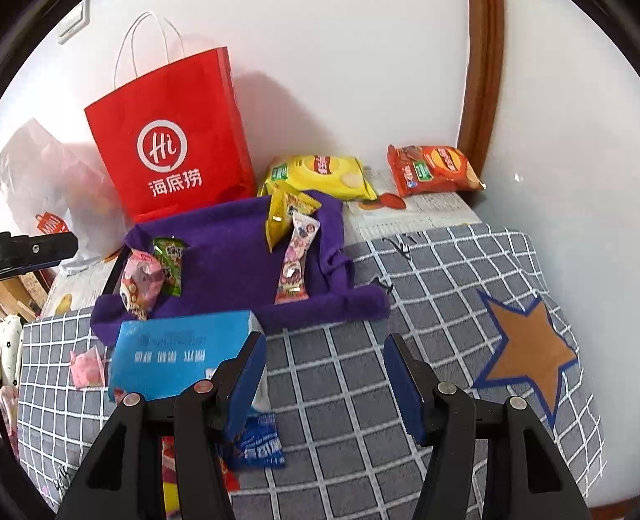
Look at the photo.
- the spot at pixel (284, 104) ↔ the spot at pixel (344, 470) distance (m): 0.518
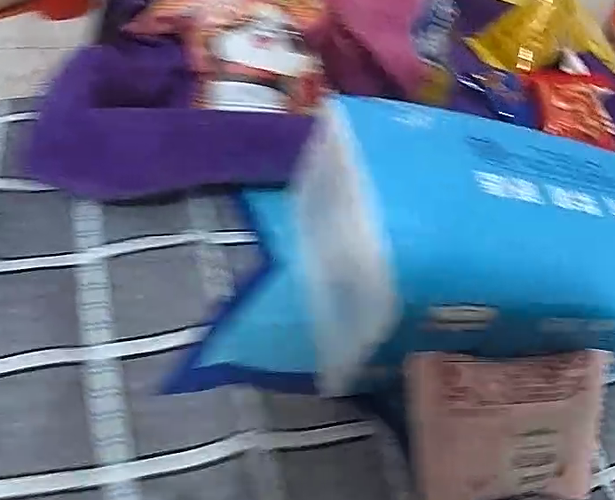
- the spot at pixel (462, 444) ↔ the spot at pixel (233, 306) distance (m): 0.085
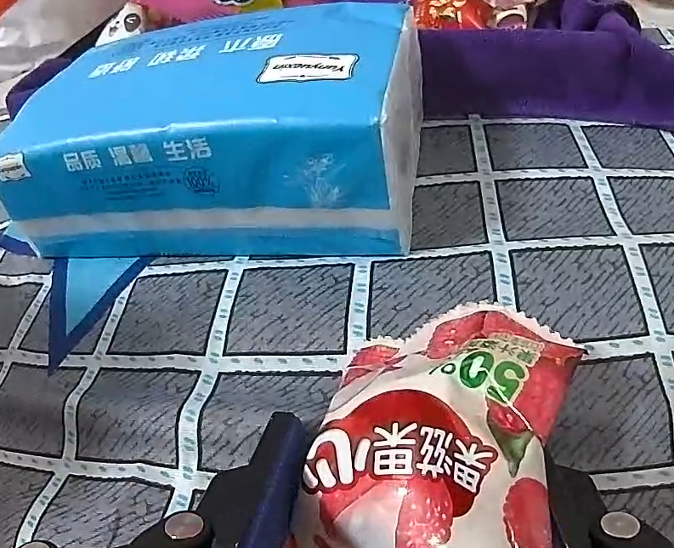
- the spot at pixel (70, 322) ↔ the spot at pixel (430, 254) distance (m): 0.128
